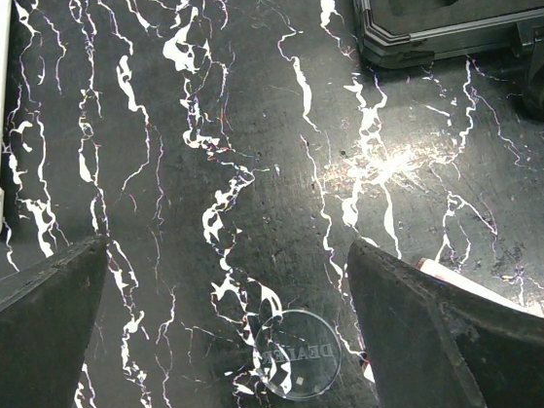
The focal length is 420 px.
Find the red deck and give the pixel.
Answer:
(460, 282)

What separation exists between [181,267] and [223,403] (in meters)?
0.108

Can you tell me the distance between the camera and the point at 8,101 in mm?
370

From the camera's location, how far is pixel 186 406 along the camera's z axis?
12.71 inches

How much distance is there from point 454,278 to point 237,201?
0.161 metres

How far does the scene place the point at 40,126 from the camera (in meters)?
0.363

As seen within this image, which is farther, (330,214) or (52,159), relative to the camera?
(52,159)

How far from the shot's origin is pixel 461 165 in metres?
0.311

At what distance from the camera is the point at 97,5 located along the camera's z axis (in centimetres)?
36.6

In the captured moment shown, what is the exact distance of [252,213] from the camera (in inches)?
12.96

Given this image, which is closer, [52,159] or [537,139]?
[537,139]

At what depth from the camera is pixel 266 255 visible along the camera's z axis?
1.066 ft

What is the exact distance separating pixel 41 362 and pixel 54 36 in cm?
36.7

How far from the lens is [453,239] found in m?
0.308

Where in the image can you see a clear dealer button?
[299,354]

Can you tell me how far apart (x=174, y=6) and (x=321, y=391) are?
1.089ft

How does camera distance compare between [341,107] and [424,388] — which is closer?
[424,388]

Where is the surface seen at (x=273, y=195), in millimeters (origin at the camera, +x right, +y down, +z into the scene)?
(1, -7, 328)

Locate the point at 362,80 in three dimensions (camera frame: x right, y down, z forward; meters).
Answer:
(0.068, -0.094, 0.327)
